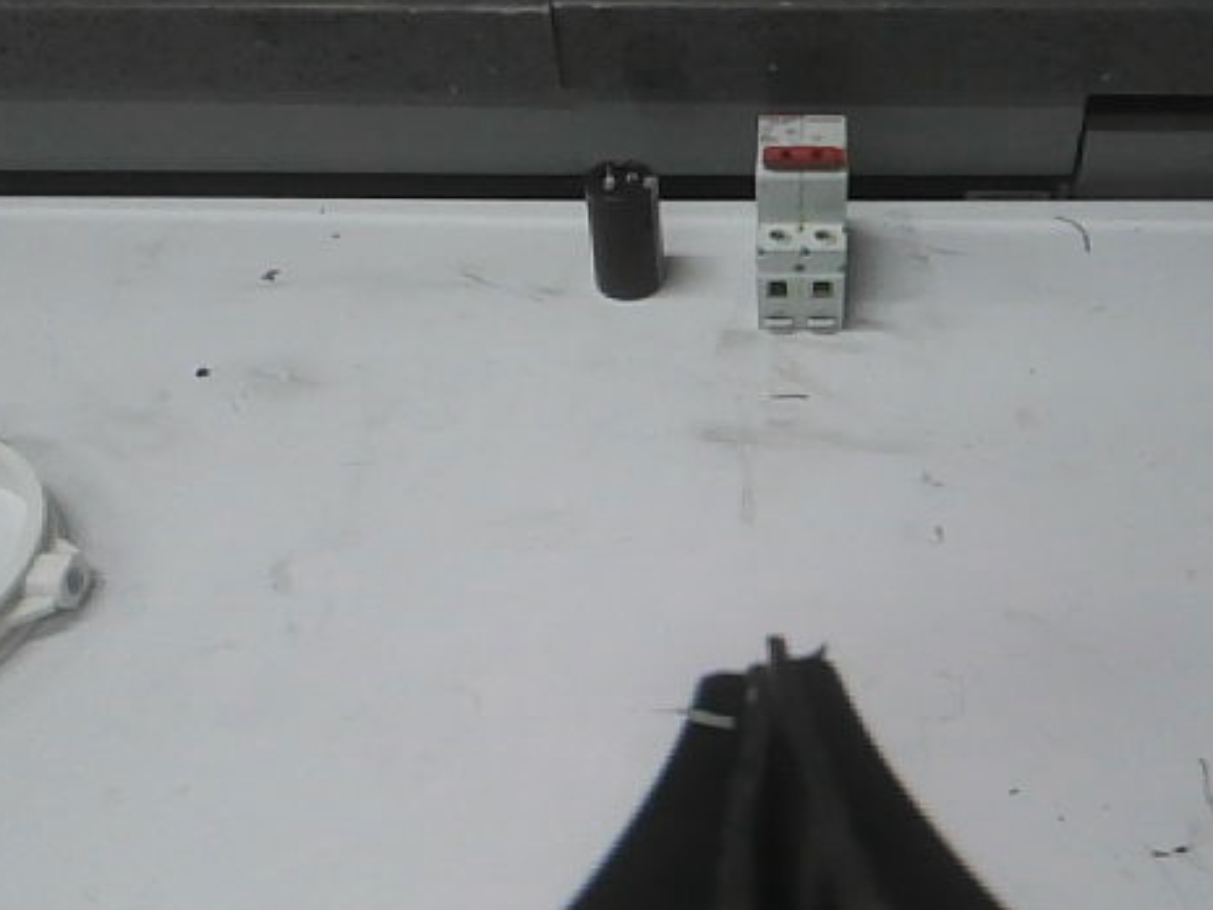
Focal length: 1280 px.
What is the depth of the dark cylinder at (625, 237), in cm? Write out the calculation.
Real size ~ 5.8 cm
Edges: (620, 162), (630, 300)
Size in the image = sqrt((630 - 620)**2 + (300 - 162)**2) = 138 px
Depth = focal length * real size / size in the image = 1280 * 5.8 / 138 = 53.8 cm
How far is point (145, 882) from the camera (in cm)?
35.3
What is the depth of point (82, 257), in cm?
56.5
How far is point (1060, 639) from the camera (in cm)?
40.6
